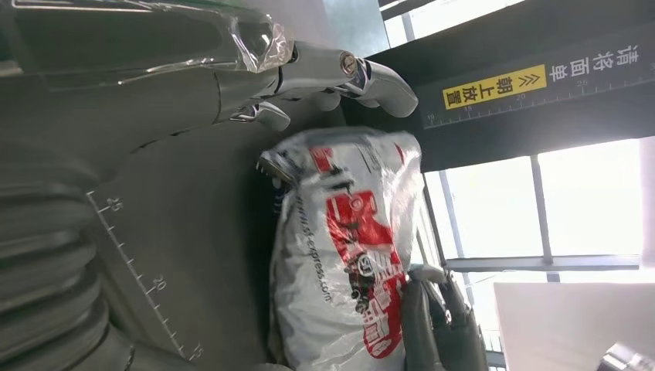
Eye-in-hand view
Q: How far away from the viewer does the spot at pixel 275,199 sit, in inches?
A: Roughly 10.9 in from the viewpoint.
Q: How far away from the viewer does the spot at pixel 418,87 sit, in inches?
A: Roughly 13.9 in from the viewpoint.
